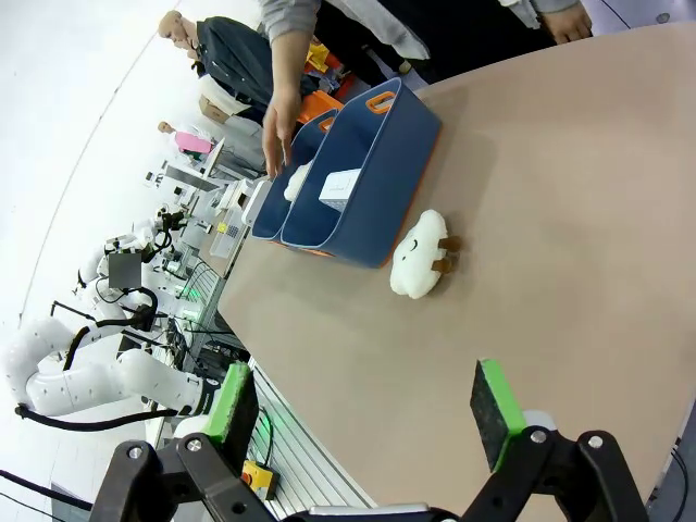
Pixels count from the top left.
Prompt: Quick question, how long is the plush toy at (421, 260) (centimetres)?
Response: 9.2 cm.

